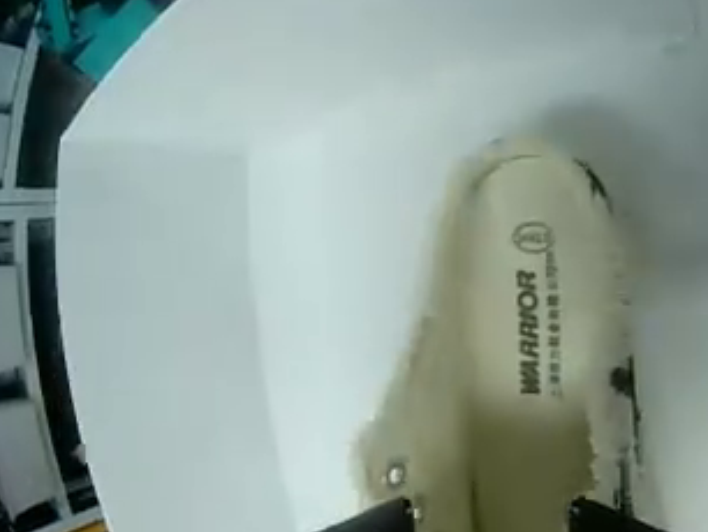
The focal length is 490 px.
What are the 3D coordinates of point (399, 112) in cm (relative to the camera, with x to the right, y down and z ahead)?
(2.4, -9.3, 28.8)

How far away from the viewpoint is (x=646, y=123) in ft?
0.64

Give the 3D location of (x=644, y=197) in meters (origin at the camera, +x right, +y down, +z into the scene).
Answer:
(0.129, -0.034, 0.192)

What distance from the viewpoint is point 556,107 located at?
8.86 inches

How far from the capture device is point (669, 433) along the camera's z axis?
6.82 inches

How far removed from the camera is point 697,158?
0.18 meters

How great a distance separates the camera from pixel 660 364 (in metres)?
0.18

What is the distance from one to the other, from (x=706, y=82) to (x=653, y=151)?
4.7 cm

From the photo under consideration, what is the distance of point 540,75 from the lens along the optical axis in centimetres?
23.2

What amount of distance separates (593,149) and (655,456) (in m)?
0.15

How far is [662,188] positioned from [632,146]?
0.03m

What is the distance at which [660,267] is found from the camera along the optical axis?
0.18 metres

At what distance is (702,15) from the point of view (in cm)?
17.7

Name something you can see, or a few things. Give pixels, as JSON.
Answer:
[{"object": "white box", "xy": [264, 220]}]

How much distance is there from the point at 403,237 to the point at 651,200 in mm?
135
